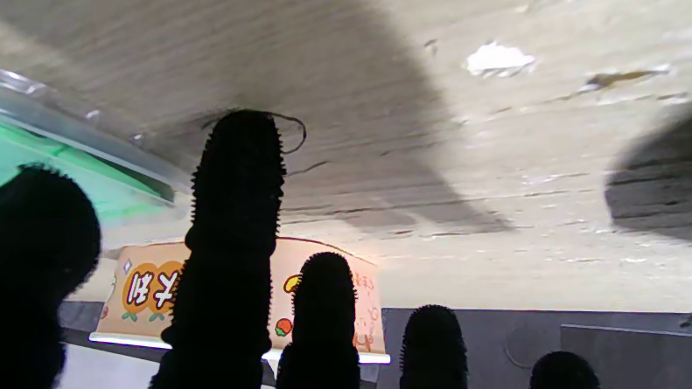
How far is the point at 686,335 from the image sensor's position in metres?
0.410

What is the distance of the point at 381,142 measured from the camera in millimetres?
121

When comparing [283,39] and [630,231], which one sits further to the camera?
[630,231]

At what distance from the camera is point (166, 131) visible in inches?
4.54

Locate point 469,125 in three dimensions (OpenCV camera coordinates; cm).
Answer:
(2.6, -1.5, 11.1)

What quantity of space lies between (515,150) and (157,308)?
0.622 feet

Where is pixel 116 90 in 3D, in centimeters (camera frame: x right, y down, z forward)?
(-4.9, -2.3, 9.7)

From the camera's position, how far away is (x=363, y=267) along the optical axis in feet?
0.827

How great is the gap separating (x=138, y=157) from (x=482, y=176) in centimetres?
9.8

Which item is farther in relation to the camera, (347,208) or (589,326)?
(589,326)

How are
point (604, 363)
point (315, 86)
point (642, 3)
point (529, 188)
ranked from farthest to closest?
1. point (604, 363)
2. point (529, 188)
3. point (315, 86)
4. point (642, 3)

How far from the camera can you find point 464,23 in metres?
0.080

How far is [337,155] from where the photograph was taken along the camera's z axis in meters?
0.128

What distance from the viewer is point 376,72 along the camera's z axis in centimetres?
9.3

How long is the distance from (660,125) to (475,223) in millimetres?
81

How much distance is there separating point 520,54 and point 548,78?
0.034 ft

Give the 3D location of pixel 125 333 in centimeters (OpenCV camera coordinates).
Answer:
(-11.8, 7.4, 23.8)

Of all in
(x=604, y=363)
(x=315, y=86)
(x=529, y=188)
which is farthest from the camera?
(x=604, y=363)

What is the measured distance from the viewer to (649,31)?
0.268 ft

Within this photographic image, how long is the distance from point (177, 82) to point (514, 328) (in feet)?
1.409

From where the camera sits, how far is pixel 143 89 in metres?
0.097

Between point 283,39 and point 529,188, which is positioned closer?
point 283,39
